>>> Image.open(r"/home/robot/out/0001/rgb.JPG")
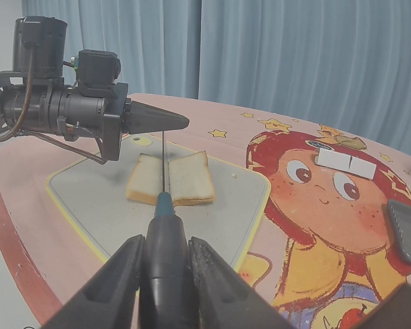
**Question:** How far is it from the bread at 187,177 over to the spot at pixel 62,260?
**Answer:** about 15.7 cm

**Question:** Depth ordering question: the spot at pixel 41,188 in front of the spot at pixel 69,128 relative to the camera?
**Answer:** no

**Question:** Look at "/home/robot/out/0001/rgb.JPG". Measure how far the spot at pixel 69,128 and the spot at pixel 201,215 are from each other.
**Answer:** about 15.8 cm

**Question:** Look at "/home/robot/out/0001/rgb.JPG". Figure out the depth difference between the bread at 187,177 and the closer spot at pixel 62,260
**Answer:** about 9.8 cm

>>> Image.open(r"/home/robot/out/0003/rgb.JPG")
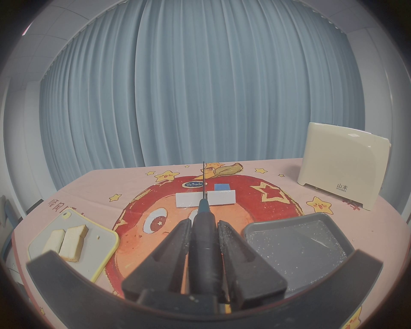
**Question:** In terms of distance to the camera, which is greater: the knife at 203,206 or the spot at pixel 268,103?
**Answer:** the spot at pixel 268,103

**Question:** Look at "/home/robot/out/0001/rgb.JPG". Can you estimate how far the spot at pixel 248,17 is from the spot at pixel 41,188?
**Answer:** about 108.3 cm

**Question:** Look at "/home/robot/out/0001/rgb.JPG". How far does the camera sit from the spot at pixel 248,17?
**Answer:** about 72.5 cm

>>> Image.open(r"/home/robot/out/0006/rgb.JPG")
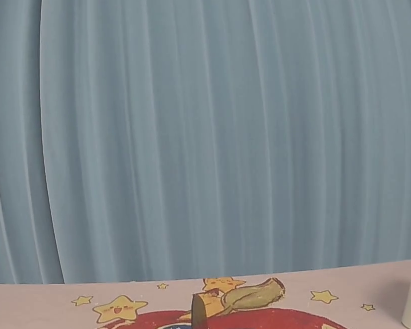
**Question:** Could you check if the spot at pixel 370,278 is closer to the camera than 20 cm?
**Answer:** no

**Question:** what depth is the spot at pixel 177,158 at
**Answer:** about 94.3 cm

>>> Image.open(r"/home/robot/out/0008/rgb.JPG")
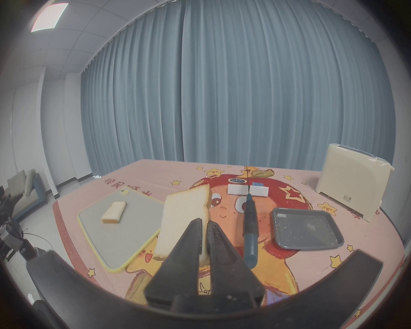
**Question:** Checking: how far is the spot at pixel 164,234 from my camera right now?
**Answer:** about 8.6 cm

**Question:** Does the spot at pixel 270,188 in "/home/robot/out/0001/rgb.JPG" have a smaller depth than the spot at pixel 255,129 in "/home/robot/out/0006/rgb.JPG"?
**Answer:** yes

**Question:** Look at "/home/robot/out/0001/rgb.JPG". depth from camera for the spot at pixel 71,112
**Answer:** about 12.5 cm

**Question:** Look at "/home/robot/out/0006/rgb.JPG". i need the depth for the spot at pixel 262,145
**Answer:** about 94.2 cm

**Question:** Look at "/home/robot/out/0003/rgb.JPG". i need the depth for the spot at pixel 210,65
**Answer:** about 68.4 cm

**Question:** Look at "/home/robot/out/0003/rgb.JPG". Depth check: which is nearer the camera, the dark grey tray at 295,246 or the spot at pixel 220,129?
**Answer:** the dark grey tray at 295,246

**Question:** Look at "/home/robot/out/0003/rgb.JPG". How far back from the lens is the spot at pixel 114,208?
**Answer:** about 19.8 cm

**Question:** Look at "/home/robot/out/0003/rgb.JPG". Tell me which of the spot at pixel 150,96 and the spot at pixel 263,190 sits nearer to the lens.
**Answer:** the spot at pixel 263,190

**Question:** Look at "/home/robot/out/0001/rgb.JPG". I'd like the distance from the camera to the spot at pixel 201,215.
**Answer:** about 17.4 cm

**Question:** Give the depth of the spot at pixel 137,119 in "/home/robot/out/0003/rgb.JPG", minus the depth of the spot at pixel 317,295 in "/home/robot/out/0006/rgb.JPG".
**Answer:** 45.4 cm

